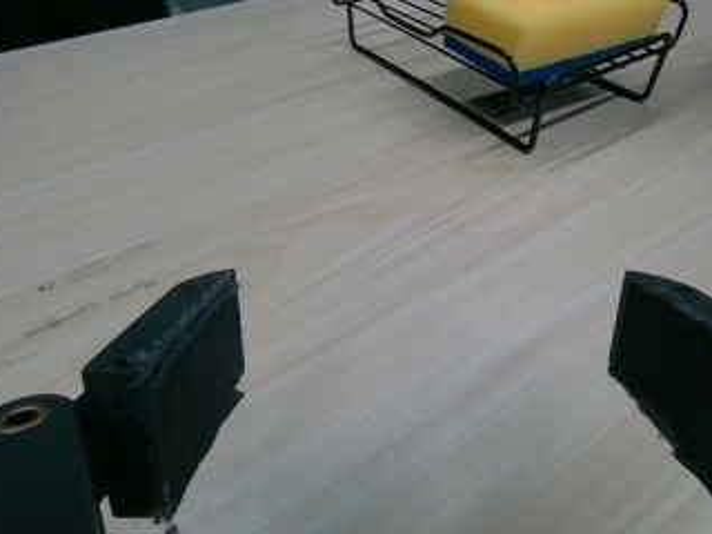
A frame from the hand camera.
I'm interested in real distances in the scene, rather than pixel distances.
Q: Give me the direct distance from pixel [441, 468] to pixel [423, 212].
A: 5.1 inches
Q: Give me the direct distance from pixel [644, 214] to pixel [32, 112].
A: 15.4 inches
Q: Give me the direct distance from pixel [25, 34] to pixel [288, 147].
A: 43.3 inches
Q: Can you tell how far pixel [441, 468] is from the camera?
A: 6.2 inches
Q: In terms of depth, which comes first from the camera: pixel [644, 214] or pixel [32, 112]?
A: pixel [644, 214]
